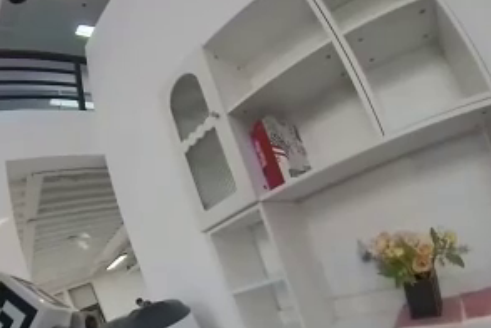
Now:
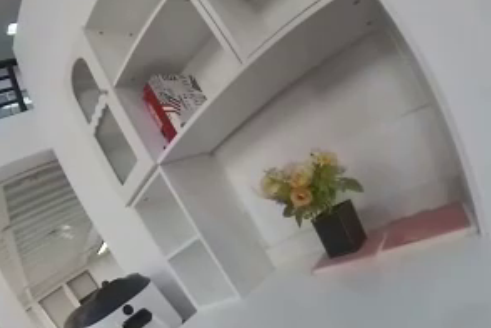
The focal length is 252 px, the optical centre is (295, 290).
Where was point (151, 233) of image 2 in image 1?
[221, 264]
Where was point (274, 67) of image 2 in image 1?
[399, 144]
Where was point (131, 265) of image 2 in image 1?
[168, 291]
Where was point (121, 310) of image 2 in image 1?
out of view
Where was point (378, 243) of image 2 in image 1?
[458, 311]
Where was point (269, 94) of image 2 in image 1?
[374, 163]
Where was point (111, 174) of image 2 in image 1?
[194, 197]
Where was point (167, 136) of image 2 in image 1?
[270, 176]
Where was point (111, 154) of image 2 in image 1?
[195, 178]
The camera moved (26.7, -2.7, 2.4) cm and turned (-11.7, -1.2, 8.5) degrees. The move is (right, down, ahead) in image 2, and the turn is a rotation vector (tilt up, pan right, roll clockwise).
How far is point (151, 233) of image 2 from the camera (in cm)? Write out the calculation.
Match in image 1: (221, 264)
Lens distortion: too large to triangulate
Depth by eye ≈ 88.0 cm
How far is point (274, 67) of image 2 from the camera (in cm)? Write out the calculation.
Match in image 1: (399, 144)
Lens distortion: too large to triangulate
Depth by eye ≈ 46.8 cm
